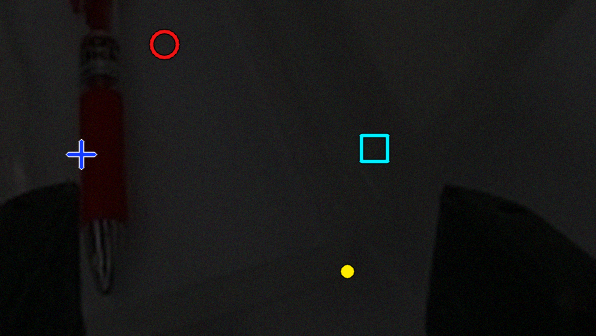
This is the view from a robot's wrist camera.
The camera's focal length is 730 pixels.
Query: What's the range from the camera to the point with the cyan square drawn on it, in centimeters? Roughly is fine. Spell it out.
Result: eighteen centimetres
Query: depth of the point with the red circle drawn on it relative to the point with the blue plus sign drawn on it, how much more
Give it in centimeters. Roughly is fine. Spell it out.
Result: three centimetres
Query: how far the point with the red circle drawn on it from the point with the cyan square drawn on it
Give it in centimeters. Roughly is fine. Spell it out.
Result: seven centimetres
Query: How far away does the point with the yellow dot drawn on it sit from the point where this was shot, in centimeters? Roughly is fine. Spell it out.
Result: seventeen centimetres
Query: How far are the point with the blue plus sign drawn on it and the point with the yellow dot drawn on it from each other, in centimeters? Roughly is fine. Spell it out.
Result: seven centimetres
